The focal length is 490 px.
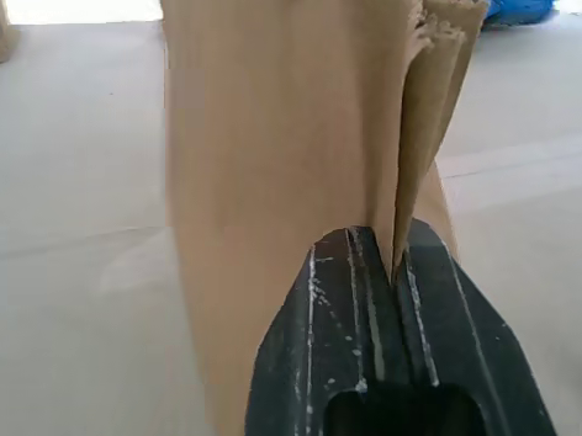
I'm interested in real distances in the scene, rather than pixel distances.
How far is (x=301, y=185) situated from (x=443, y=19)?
0.05 meters

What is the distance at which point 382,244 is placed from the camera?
74 millimetres

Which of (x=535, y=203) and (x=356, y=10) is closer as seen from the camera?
(x=356, y=10)

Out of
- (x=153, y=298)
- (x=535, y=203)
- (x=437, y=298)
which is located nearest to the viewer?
(x=437, y=298)

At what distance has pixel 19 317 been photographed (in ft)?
0.65

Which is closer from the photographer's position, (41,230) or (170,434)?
(170,434)

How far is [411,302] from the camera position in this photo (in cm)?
6.3

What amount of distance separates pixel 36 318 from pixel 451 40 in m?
0.19

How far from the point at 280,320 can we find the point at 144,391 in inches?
4.88

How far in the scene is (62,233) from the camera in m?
0.24

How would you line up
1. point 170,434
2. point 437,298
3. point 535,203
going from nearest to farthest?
point 437,298 < point 170,434 < point 535,203

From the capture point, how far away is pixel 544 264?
23.2 centimetres

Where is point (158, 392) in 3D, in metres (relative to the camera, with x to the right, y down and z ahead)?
(-0.045, 0.060, 0.170)

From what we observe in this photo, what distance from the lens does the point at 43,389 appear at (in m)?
0.17

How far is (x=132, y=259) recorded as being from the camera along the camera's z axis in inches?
9.00

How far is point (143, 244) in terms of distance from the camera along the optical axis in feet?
0.78

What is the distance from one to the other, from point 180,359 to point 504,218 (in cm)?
18.8

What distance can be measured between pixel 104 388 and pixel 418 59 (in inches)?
6.10

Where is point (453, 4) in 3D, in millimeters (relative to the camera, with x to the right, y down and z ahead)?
(23, -30, 67)

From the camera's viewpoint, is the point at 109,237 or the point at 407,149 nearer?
the point at 407,149

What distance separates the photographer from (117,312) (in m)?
0.20

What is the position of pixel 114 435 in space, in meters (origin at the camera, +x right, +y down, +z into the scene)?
(-0.055, 0.069, 0.157)
